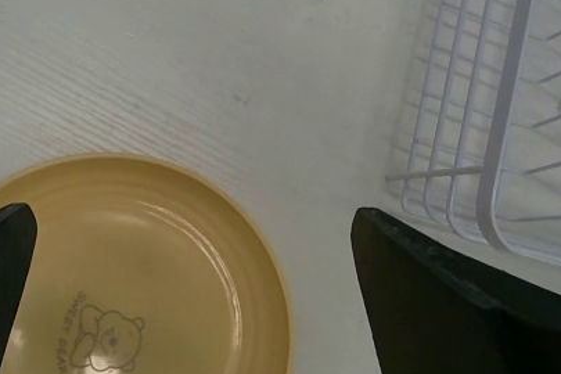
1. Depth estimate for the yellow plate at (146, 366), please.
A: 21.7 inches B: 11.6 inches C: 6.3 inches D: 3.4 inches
B
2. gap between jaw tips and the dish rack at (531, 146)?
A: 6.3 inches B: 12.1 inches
B
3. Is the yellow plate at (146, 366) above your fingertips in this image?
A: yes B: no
B
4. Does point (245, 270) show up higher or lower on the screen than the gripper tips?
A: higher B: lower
B
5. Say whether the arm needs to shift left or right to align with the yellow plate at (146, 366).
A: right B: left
B
